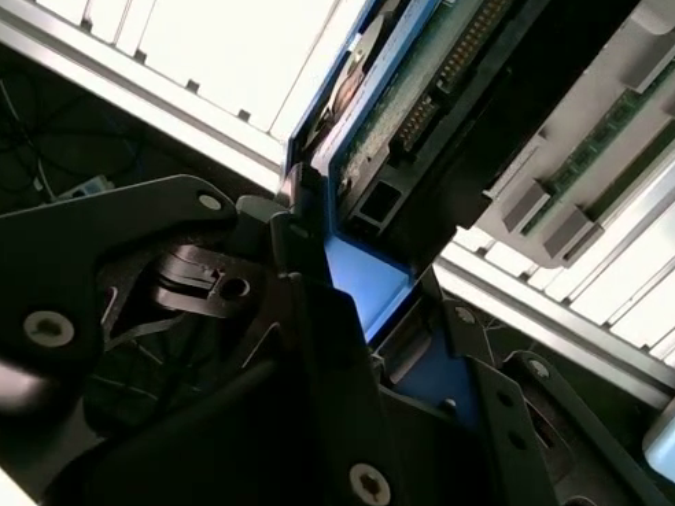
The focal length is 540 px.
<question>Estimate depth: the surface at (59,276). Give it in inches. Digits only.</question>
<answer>2.9</answer>
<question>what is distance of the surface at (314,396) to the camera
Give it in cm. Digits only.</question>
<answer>7.5</answer>
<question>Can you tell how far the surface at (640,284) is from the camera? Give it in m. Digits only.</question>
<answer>0.417</answer>
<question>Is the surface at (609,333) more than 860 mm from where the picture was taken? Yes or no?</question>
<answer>no</answer>
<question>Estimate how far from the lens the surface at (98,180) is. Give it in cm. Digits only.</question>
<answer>130.8</answer>
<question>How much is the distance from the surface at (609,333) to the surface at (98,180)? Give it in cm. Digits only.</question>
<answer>121.1</answer>
